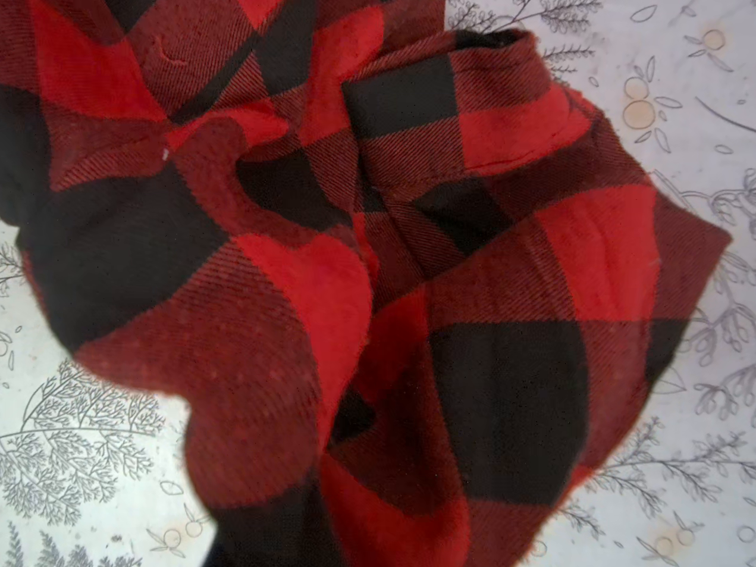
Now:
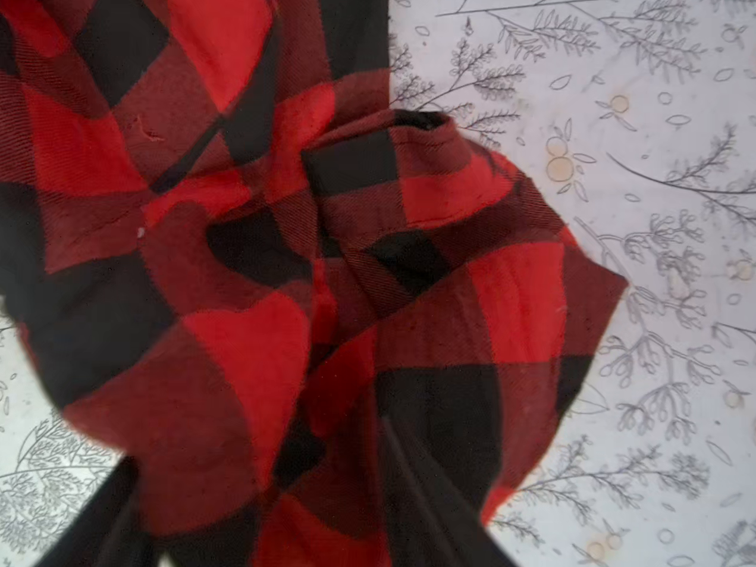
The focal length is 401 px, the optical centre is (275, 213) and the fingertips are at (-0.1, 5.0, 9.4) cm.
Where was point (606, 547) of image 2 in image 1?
[676, 542]
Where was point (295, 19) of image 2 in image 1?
out of view
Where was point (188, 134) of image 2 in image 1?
[215, 57]
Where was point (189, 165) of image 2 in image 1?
[215, 94]
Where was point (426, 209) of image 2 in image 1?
[490, 150]
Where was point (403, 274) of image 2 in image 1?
[456, 231]
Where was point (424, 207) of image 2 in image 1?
[487, 148]
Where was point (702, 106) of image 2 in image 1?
out of view
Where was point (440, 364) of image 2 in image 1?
[511, 319]
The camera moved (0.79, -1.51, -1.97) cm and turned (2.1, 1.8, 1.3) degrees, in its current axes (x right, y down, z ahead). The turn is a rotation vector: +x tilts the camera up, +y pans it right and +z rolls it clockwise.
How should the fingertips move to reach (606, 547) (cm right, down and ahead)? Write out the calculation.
In image 1: (676, 542)
Lens distortion: small
With the camera's turn undone = (676, 542) rotated by (-2.1, -1.8, -1.3) degrees = (671, 547)
Parallax in x = 671 - 606 = 65 px
Pixels from centre = 671 - 275 = 396 px
Depth = (focal length · move right - pixels from centre · move ahead) / parallax = (401 · 0.79 - 396 · (-1.97)) / 65 = (316.79 - (-780.12)) / 65 = 1096.91 / 65 = 16.9 cm
Right of the camera ≈ 14.0 cm
Down from the camera ≈ 13.2 cm
From the fingertips = (right, down, depth) - fingertips = (14.0, 13.2, 16.9) - (-0.1, 5.0, 9.4) = (14.1, 8.2, 7.5) cm
Between the fingers? no
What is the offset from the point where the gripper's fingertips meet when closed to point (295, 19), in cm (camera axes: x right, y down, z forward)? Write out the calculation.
In image 1: out of view, so can't triangulate
Depth by eye ≈ 16.1 cm
Right of the camera ≈ 0.8 cm
Down from the camera ≈ -7.3 cm
From the fingertips = (right, down, depth) - fingertips = (0.8, -7.3, 16.1) - (-0.1, 5.0, 9.4) = (0.9, -12.3, 6.7) cm
Between the fingers? no
